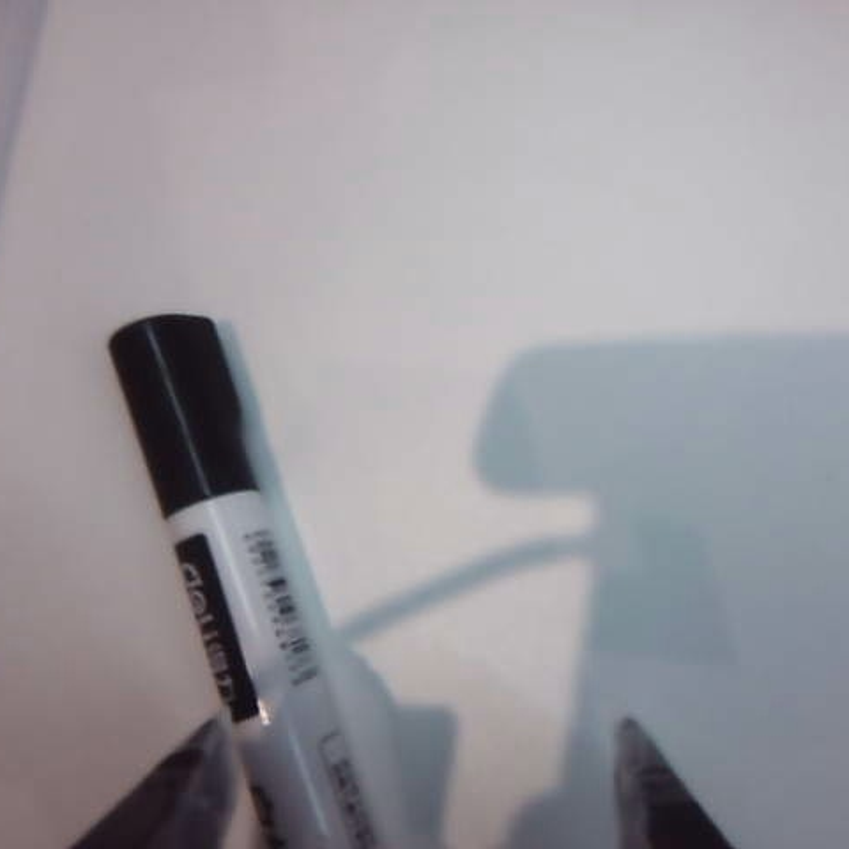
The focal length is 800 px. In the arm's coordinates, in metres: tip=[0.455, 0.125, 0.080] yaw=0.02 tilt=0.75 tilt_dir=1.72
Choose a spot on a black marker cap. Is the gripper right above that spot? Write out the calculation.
Black marker cap: pixel (170, 361)
Spot straight below the gripper: (464, 698)
Offset right in the image ≈ -0.046 m
Offset up in the image ≈ 0.051 m
Image right, in the arm's axes = (cos(yaw), sin(yaw)) = (cos(0.02), sin(0.02)) = (1.000, 0.020)
Image up, in the arm's axes = (-sin(yaw), cos(yaw)) = (-0.020, 1.000)
Move = offset right × image right + offset up × image up = -0.046 × (1.000, 0.020) + 0.051 × (-0.020, 1.000) = (-0.047, 0.050) m
Goal = tip + move = (0.455, 0.125) + (-0.047, 0.050) = (0.408, 0.175) m
Length of the move = √((-0.047)² + 0.050²) = 0.069 m
Lined up (within 0.02 m)? 0.069 ≥ 0.02, so no
